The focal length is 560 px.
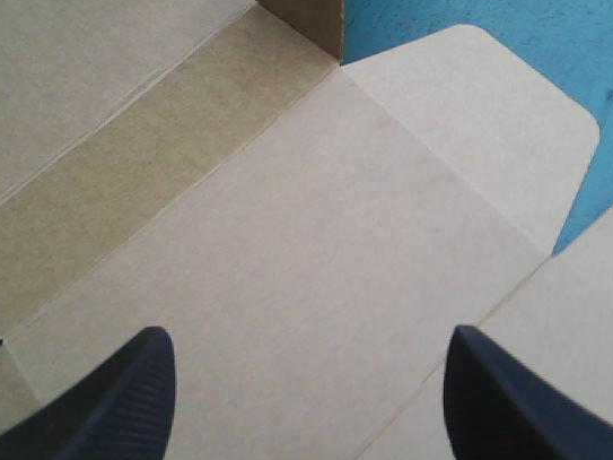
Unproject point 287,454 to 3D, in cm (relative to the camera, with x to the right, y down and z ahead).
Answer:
(-1.0, 12.0, 30.3)

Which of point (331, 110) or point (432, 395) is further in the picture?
point (331, 110)

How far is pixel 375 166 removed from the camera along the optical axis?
373 mm

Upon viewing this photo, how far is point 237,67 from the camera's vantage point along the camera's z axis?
41.8 cm

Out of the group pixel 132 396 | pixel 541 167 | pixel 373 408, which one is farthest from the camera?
pixel 541 167

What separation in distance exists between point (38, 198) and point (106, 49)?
13.3 centimetres

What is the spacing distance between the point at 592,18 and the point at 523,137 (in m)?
0.12

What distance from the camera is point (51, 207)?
1.243ft

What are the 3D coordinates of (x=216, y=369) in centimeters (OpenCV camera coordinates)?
(-5.2, 8.0, 32.5)

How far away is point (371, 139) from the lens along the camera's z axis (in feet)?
1.26

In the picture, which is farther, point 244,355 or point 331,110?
point 331,110

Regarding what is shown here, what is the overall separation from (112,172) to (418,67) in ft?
0.76

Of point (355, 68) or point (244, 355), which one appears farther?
point (355, 68)

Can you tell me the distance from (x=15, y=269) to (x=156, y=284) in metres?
0.10

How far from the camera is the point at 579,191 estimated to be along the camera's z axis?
0.35m

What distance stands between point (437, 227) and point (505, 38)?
16.4 cm

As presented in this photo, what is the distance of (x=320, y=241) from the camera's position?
1.159 feet

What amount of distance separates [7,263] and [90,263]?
2.20 inches

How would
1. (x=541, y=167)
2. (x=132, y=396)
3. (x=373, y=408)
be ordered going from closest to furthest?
1. (x=132, y=396)
2. (x=373, y=408)
3. (x=541, y=167)

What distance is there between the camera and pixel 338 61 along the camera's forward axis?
0.41 meters

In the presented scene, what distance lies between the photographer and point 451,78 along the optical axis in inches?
15.76

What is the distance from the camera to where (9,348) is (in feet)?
1.12

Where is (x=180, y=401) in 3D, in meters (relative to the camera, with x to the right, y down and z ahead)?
(-0.072, 0.097, 0.318)
